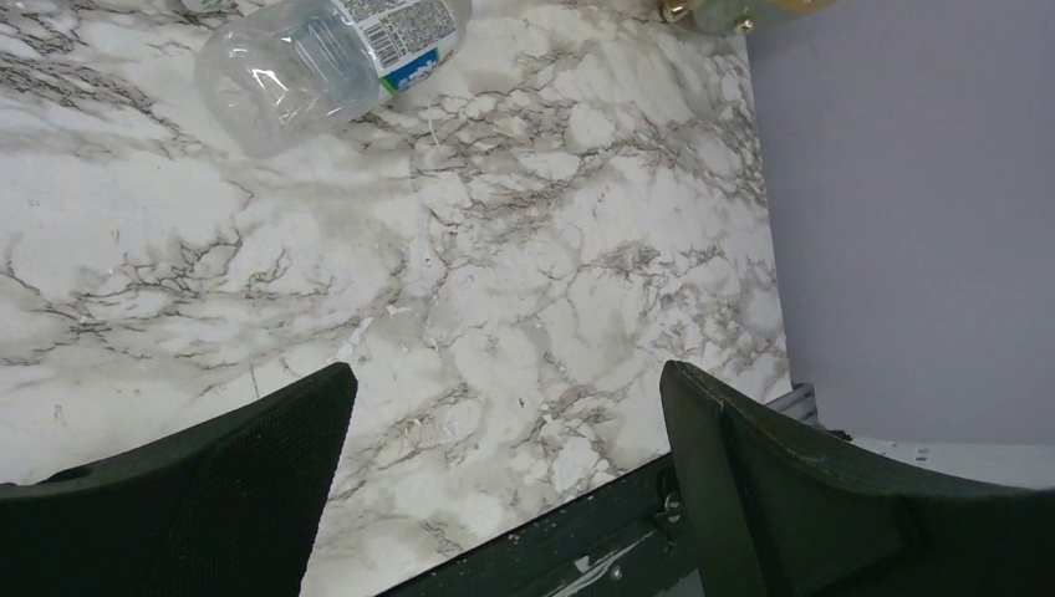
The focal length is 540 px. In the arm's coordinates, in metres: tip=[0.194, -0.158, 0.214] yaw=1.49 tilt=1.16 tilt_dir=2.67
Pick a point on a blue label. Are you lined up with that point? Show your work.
Blue label: pixel (408, 75)
Where the gripper would land, going straight down: (270, 376)
Gap right in the image ≈ 0.050 m
Gap up in the image ≈ 0.178 m
Image right, in the arm's axes = (cos(yaw), sin(yaw)) = (cos(1.49), sin(1.49)) = (0.081, 0.997)
Image up, in the arm's axes = (-sin(yaw), cos(yaw)) = (-0.997, 0.081)
Move = gap right * image right + gap up * image up = 0.050 * (0.081, 0.997) + 0.178 * (-0.997, 0.081) = (-0.173, 0.064) m
Goal = tip + move = (0.194, -0.158) + (-0.173, 0.064) = (0.021, -0.094) m
Length of the move = sqrt((-0.173)^2 + 0.064^2) = 0.184 m
Lined up (within 0.02 m)? 0.184 >= 0.02, so no
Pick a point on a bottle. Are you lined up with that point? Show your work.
Bottle: pixel (301, 65)
Where the gripper would land, going straight down: (270, 376)
Gap right in the image ≈ -0.014 m, ignoring height (the point only appears right of the landing spot because of the viewpoint)
Gap up in the image ≈ 0.153 m
Image right, in the arm's axes = (cos(yaw), sin(yaw)) = (cos(1.49), sin(1.49)) = (0.081, 0.997)
Image up, in the arm's axes = (-sin(yaw), cos(yaw)) = (-0.997, 0.081)
Move = gap right * image right + gap up * image up = -0.014 * (0.081, 0.997) + 0.153 * (-0.997, 0.081) = (-0.154, -0.002) m
Goal = tip + move = (0.194, -0.158) + (-0.154, -0.002) = (0.040, -0.160) m
Length of the move = sqrt((-0.154)^2 + (-0.002)^2) = 0.154 m
Lined up (within 0.02 m)? 0.154 >= 0.02, so no
